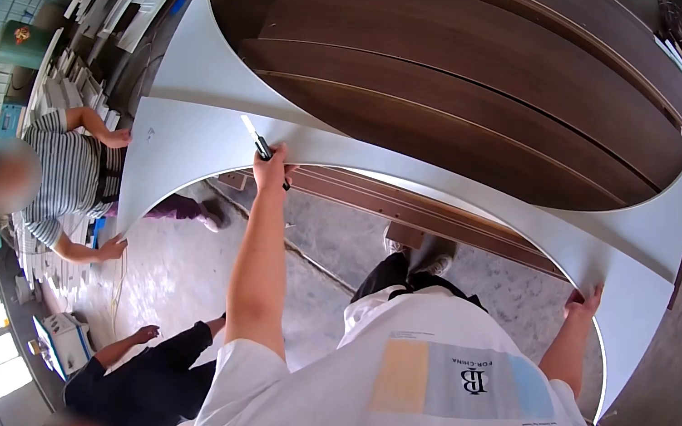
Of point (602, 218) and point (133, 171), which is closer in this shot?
point (602, 218)

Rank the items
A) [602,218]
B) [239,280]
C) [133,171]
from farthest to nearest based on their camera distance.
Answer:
1. [133,171]
2. [602,218]
3. [239,280]

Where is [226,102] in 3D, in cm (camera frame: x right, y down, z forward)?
(-30.0, -28.8, 64.4)

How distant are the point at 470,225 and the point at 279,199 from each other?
0.44m

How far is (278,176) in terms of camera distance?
1.893 feet

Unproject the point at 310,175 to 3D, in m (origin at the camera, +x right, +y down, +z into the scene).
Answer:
(-0.077, -0.093, 0.689)

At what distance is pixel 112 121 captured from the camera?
5.034ft

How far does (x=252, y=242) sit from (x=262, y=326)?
15.4 centimetres

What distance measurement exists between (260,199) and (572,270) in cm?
74.4

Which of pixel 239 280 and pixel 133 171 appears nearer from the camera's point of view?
pixel 239 280

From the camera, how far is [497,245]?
61.7cm

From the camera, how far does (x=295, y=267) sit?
60.51 inches

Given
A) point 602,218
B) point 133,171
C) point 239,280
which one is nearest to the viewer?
point 239,280

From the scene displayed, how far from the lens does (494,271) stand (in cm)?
138.0

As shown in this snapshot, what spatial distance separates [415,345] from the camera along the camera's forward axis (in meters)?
0.27

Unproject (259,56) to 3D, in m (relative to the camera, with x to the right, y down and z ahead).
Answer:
(-0.233, -0.438, 0.671)

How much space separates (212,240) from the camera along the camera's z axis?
1.65 m

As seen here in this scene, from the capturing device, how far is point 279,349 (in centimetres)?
35.4

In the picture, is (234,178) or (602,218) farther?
(234,178)

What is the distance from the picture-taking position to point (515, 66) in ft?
1.60

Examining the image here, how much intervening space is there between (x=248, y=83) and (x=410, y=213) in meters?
0.53

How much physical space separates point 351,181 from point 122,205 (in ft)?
2.74

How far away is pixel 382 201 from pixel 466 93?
1.083ft
